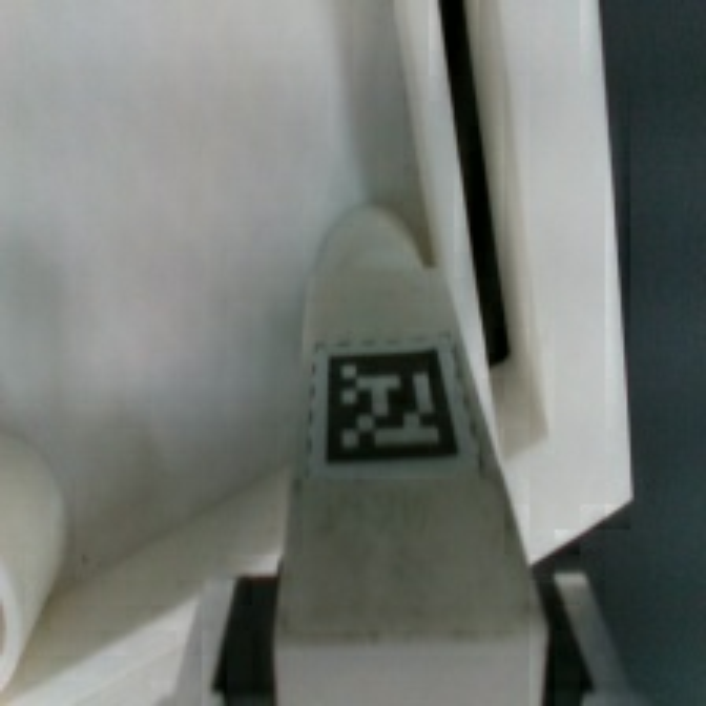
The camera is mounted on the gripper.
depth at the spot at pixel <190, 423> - 6 in.
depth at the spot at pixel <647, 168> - 6 in.
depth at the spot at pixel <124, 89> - 5 in.
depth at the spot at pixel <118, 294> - 5 in.
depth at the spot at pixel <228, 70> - 5 in.
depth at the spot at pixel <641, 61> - 5 in.
